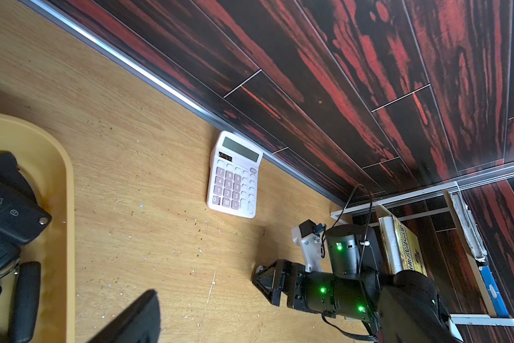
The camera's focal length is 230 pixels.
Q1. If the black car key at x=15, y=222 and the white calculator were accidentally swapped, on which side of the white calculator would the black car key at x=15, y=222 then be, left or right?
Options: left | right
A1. right

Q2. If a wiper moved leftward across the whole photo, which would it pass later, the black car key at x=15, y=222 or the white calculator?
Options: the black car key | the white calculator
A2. the black car key

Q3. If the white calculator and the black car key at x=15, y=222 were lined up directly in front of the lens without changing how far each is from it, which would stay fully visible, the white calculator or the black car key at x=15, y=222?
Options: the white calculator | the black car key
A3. the black car key

